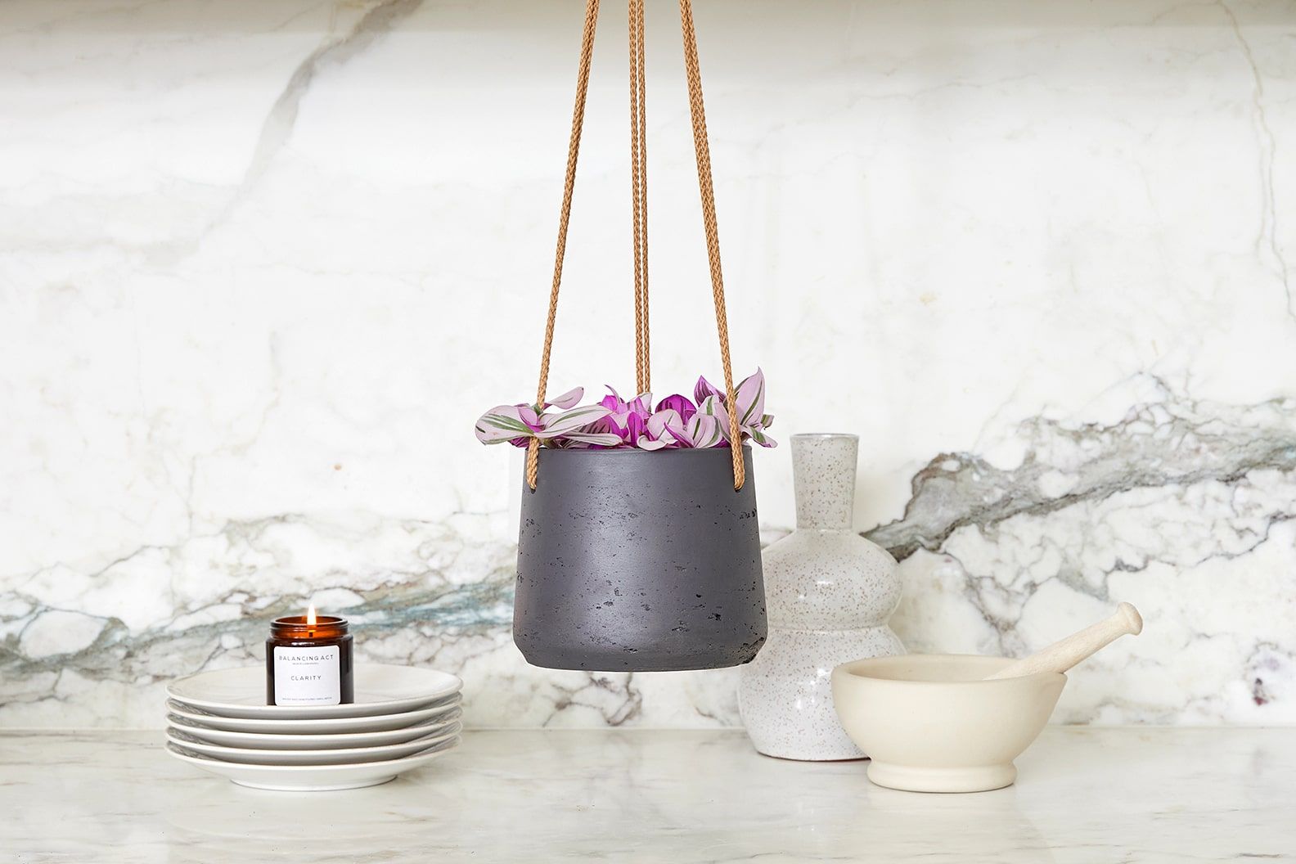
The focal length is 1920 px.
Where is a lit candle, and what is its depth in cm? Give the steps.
Location: (308, 661)
Edges: (310, 704), (311, 604)
Apparent size = sqrt((311 - 310)**2 + (704 - 604)**2) = 100 px
Physical size ~ 7.0 cm
Depth = focal length * physical size / apparent size = 1920 * 7.0 / 100 = 134.4 cm
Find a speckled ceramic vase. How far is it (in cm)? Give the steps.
Location: (816, 610)
Edges: (796, 758), (843, 437)
Apparent size = sqrt((843 - 796)**2 + (758 - 437)**2) = 324 px
Physical size ~ 23.9 cm
Depth = focal length * physical size / apparent size = 1920 * 23.9 / 324 = 141.6 cm
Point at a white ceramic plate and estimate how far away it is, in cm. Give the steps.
Location: (368, 692)
Edges: (168, 695), (461, 686)
Apparent size = sqrt((461 - 168)**2 + (695 - 686)**2) = 293 px
Physical size ~ 21.8 cm
Depth = focal length * physical size / apparent size = 1920 * 21.8 / 293 = 142.9 cm
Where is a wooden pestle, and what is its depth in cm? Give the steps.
Location: (1077, 645)
Edges: (987, 680), (1140, 615)
Apparent size = sqrt((1140 - 987)**2 + (680 - 615)**2) = 166 px
Physical size ~ 11.5 cm
Depth = focal length * physical size / apparent size = 1920 * 11.5 / 166 = 133.0 cm
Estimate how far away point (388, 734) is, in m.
1.332
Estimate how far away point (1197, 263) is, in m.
1.534
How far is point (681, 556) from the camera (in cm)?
116.0
